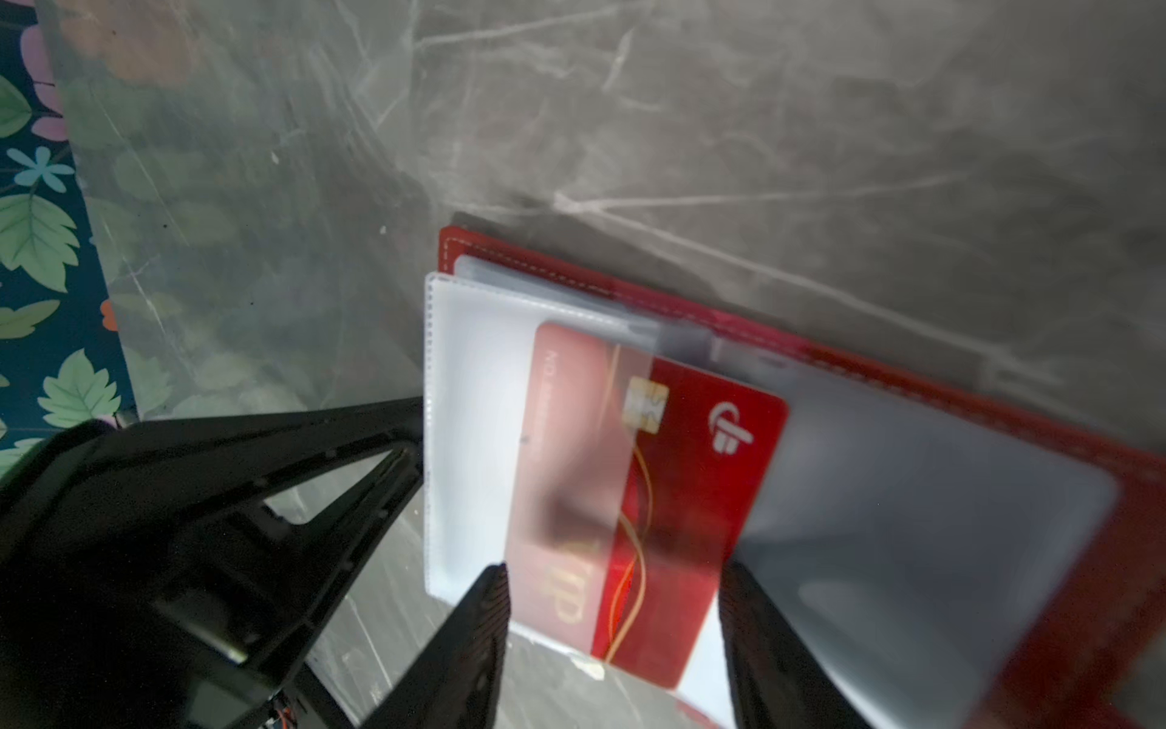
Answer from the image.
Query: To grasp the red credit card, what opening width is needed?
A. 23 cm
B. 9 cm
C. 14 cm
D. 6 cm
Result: D
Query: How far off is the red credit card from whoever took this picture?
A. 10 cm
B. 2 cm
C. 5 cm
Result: A
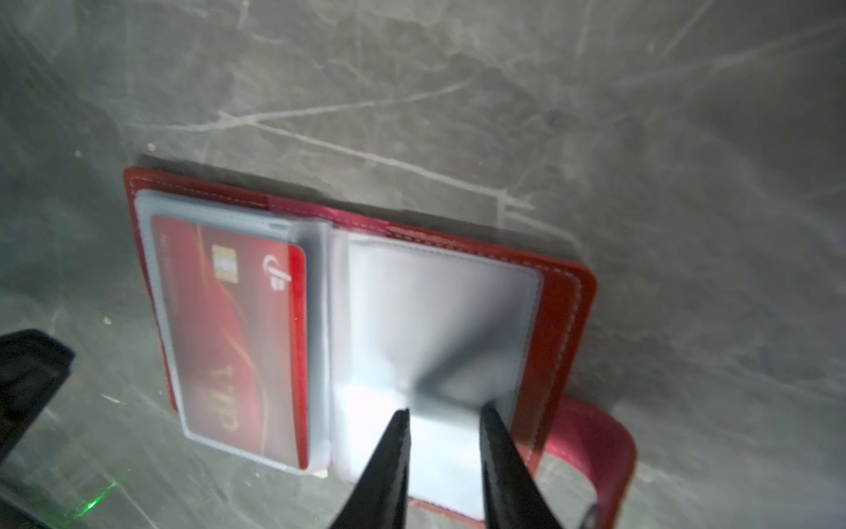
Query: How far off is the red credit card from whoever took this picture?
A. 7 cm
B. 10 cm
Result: B
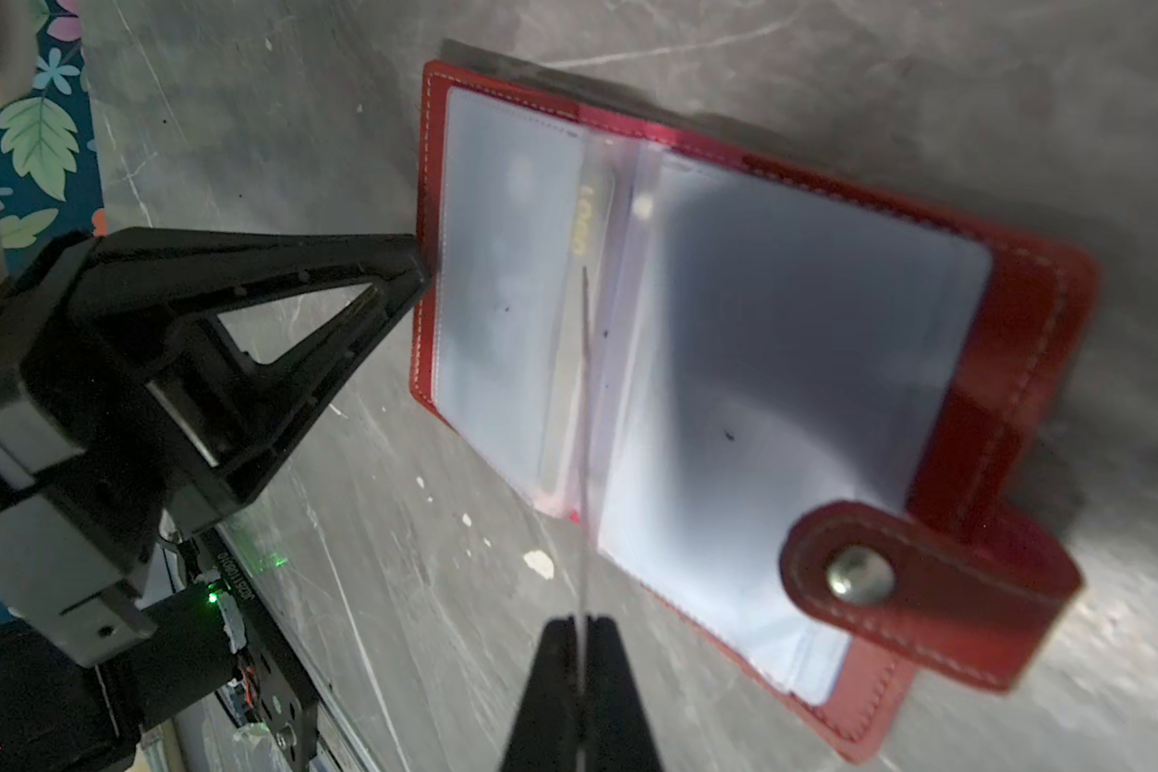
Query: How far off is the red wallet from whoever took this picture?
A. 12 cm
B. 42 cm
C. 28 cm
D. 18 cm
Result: A
